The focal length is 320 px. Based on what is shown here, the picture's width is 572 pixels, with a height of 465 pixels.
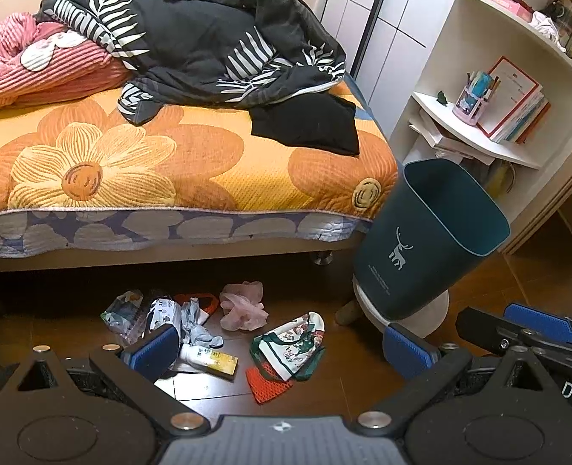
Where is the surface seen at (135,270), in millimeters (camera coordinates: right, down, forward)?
(-412, 99, 803)

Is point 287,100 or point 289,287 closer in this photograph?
point 287,100

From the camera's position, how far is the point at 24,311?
635 mm

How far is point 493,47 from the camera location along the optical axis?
0.786 metres

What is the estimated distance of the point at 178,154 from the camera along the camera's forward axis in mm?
536

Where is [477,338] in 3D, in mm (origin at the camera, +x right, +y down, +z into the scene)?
(104, 56, 144)

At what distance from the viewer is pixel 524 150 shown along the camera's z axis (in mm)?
956

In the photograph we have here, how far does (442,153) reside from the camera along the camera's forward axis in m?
0.915

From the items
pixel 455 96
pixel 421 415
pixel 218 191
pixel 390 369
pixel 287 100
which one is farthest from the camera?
pixel 455 96

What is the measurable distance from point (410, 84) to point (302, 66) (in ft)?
1.559

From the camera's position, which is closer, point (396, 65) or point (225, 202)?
point (225, 202)

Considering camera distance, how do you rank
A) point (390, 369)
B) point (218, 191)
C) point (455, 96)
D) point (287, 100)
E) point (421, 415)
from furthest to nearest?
point (455, 96) > point (390, 369) > point (287, 100) > point (218, 191) > point (421, 415)

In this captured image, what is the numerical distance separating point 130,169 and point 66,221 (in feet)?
0.504

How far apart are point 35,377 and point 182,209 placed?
0.479 meters

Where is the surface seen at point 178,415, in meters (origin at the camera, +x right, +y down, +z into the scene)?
(-0.024, 0.040, 0.059)

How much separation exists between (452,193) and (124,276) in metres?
0.850

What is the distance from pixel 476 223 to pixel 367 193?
26.4 centimetres

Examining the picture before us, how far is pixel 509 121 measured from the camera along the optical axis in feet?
2.668

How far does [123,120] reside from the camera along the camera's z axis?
0.572 metres

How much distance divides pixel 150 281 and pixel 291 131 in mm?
529

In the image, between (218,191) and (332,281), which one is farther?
(332,281)

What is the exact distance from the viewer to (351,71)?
135.4 centimetres

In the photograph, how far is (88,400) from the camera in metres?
0.056
